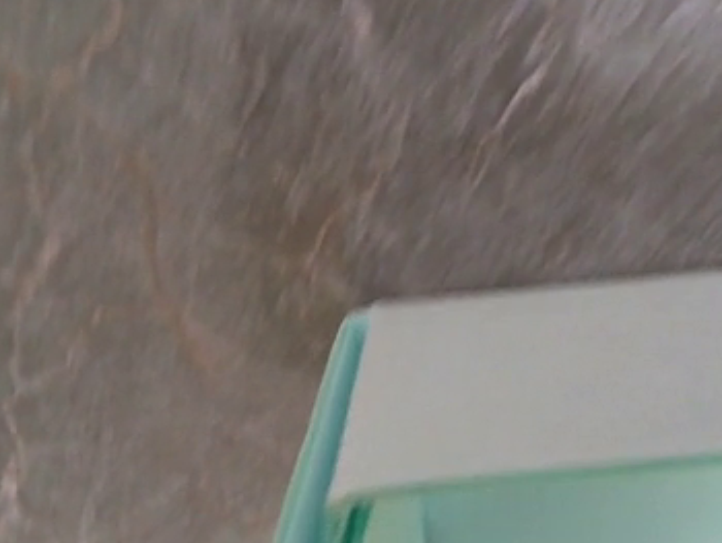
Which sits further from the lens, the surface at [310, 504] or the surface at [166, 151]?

The surface at [166, 151] is more distant.

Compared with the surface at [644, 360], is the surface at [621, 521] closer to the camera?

no

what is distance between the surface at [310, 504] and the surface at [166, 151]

Roughly 0.046 m.

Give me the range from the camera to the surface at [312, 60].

I'd say 0.090 m.

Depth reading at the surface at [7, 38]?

0.092 m or so.

